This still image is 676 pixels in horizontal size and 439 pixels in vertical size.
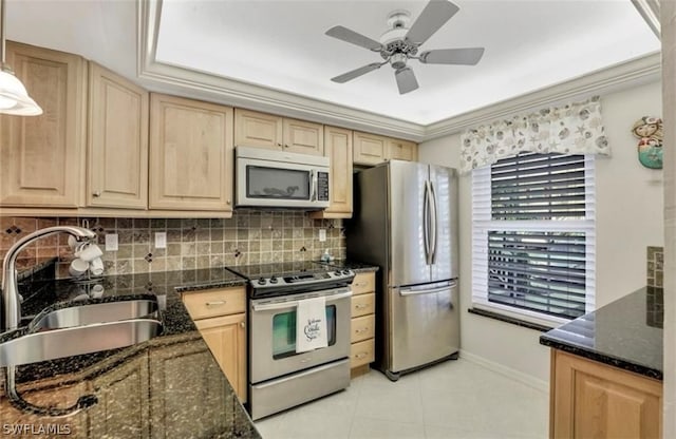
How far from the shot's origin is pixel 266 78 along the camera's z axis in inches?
101

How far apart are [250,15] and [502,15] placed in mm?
1432

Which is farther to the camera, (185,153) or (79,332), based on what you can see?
(185,153)

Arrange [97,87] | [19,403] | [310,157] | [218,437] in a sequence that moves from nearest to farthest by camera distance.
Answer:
[218,437] → [19,403] → [97,87] → [310,157]

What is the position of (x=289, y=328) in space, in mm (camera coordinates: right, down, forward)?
(-341, 776, 2303)

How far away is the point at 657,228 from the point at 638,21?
1.23 m

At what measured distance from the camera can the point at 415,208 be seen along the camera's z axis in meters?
2.78

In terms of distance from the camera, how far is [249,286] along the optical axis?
7.13 feet

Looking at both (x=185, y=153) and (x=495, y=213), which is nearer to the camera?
(x=185, y=153)

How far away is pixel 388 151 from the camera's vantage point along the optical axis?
10.8ft

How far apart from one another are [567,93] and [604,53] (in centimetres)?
32

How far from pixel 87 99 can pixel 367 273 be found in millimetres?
2201

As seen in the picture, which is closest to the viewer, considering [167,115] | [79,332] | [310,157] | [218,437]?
[218,437]

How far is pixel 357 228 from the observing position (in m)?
3.10

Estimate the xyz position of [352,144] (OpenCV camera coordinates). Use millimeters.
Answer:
(134, -710, 3049)

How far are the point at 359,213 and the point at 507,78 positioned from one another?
5.48 ft

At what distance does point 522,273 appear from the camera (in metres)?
2.75

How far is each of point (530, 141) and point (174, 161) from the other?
8.80ft

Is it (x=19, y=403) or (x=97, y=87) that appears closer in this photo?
(x=19, y=403)

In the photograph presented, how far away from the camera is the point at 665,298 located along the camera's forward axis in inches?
19.9

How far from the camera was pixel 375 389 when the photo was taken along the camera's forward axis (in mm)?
2551

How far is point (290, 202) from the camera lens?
2.61 m

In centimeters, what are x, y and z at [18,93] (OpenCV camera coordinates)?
(-101, -40, 103)
